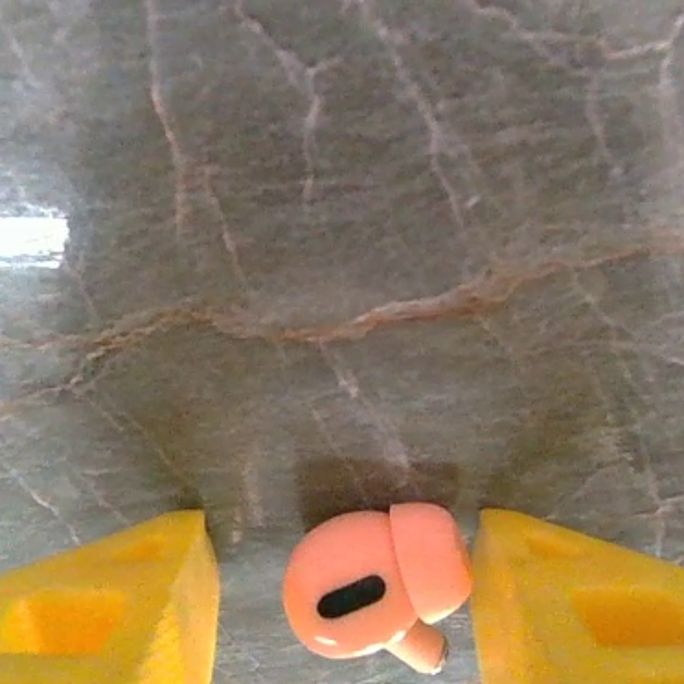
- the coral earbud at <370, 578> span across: 0.021 m
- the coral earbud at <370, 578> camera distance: 0.081 m
